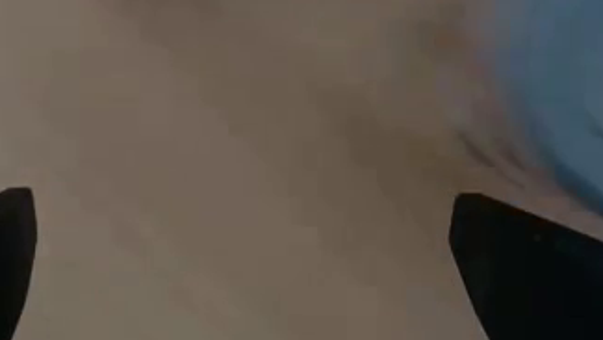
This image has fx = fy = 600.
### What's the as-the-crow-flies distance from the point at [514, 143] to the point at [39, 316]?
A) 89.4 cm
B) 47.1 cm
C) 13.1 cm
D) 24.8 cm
C) 13.1 cm

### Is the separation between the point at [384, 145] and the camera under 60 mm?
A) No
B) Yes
A) No

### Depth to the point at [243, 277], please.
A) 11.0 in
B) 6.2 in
B) 6.2 in

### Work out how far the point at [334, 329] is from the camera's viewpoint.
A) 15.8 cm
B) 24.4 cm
A) 15.8 cm

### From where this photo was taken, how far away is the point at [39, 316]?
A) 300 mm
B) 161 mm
B) 161 mm

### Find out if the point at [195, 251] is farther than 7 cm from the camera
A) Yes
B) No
A) Yes

